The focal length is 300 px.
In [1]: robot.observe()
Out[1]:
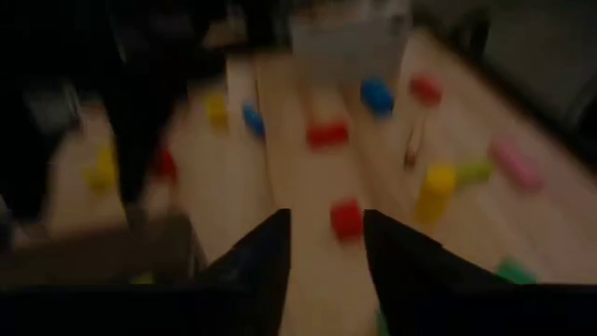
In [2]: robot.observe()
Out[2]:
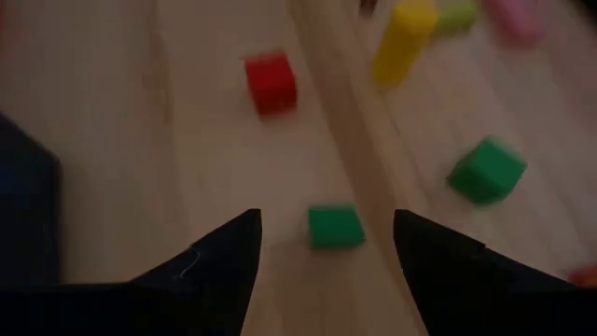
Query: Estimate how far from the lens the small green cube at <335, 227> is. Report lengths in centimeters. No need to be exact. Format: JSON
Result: {"answer_cm": 17}
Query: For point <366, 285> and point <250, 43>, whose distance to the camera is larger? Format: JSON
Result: {"answer": "point <250, 43>"}
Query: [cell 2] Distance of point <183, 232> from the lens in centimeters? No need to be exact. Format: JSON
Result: {"answer_cm": 19}
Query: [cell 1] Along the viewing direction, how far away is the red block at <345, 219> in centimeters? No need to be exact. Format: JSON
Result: {"answer_cm": 31}
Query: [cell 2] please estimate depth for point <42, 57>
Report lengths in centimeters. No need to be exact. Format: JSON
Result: {"answer_cm": 24}
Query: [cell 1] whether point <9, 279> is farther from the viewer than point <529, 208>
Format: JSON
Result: {"answer": false}
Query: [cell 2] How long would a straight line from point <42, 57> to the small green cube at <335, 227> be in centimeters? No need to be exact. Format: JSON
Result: {"answer_cm": 26}
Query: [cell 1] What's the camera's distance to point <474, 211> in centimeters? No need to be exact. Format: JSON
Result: {"answer_cm": 34}
